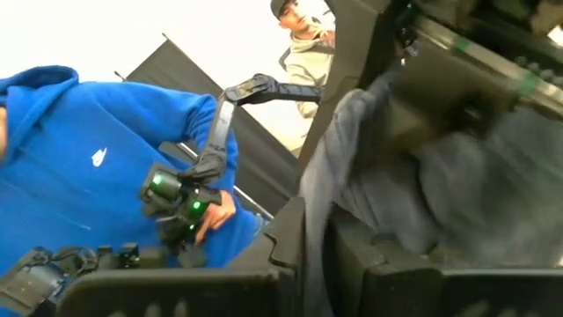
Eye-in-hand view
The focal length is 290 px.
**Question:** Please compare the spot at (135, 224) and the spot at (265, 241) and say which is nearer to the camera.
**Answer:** the spot at (265, 241)

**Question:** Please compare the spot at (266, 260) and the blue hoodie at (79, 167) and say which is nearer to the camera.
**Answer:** the spot at (266, 260)

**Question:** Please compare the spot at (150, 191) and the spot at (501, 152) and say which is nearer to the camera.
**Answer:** the spot at (501, 152)

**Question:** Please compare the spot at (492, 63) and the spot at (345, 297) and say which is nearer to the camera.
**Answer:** the spot at (345, 297)

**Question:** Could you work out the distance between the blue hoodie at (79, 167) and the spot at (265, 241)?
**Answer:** 73.5 cm

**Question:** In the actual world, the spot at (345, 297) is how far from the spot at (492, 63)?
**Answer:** 9.0 cm

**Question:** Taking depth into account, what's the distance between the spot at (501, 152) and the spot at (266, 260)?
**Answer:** 11.4 cm

